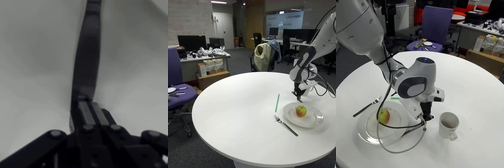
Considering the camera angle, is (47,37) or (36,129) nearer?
(47,37)

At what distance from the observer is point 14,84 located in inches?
6.47

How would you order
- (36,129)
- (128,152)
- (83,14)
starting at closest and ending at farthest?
1. (128,152)
2. (83,14)
3. (36,129)

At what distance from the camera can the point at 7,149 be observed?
0.180 metres

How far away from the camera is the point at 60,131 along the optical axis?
121mm

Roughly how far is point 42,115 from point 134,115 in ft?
0.224

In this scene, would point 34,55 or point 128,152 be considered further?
point 34,55

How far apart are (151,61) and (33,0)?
9.0 centimetres

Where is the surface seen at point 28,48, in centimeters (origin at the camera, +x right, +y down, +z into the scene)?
(-3.9, -2.5, 15.8)

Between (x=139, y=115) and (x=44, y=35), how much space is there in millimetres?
90

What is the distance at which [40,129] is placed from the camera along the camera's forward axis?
17.6cm

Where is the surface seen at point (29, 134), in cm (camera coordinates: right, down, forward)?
(-4.4, 4.1, 17.7)

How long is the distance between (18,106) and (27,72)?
0.092 ft

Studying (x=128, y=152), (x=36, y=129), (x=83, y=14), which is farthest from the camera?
(x=36, y=129)

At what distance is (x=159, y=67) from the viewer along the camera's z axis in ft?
0.547

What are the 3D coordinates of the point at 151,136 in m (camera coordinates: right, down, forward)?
(0.034, 0.027, 0.124)

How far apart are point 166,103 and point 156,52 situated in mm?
38

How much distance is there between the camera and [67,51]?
6.29 inches

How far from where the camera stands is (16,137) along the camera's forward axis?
177mm

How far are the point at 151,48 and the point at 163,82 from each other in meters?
0.026

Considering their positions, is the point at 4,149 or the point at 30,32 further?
the point at 4,149

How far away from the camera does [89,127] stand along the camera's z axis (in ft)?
0.405

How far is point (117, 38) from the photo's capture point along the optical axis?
0.522ft
